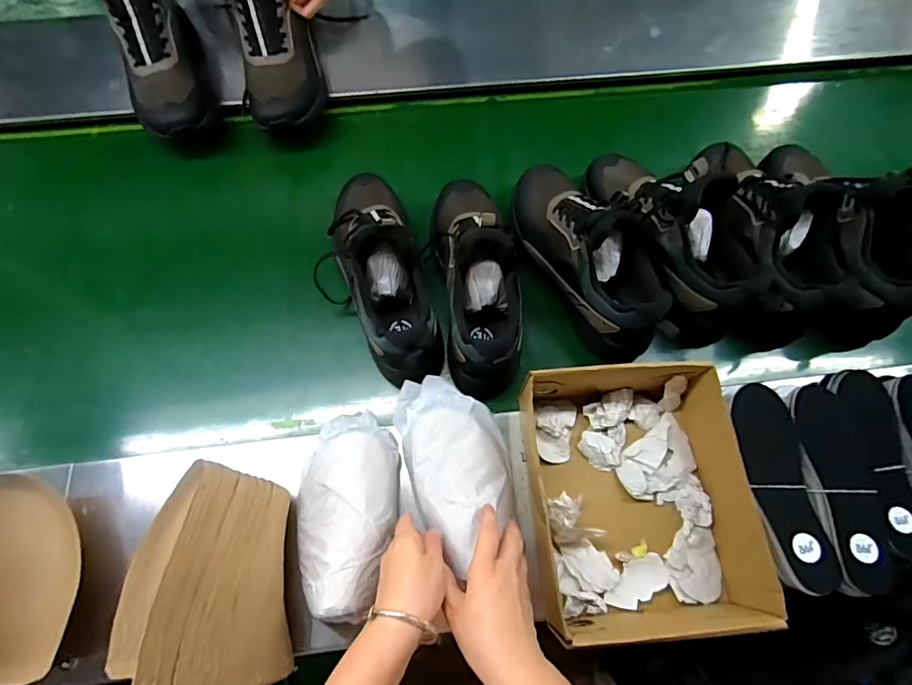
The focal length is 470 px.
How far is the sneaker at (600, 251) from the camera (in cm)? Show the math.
Opposite edges: (532, 166), (647, 349)
Actual span across the line of sight ≈ 29.0 cm
Span in the image = √((647 - 532)² + (349 - 166)²) = 216 px
Depth = focal length × actual span / span in the image = 470 × 29.0 / 216 = 63.1 cm
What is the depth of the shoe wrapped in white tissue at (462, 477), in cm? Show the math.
Opposite edges: (414, 383), (464, 579)
Actual span across the line of sight ≈ 22.8 cm
Span in the image = √((464 - 414)² + (579 - 383)²) = 202 px
Depth = focal length × actual span / span in the image = 470 × 22.8 / 202 = 53.0 cm
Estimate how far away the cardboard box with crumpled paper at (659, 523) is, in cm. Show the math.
Opposite edges: (652, 364), (652, 642)
Actual span across the line of sight ≈ 31.3 cm
Span in the image = 642 - 364 = 278 px
Depth = focal length × actual span / span in the image = 470 × 31.3 / 278 = 52.9 cm
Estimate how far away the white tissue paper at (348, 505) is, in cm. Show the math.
Opposite edges: (350, 414), (344, 622)
Actual span across the line of sight ≈ 22.4 cm
Span in the image = √((350 - 344)² + (622 - 414)²) = 208 px
Depth = focal length × actual span / span in the image = 470 × 22.4 / 208 = 50.6 cm
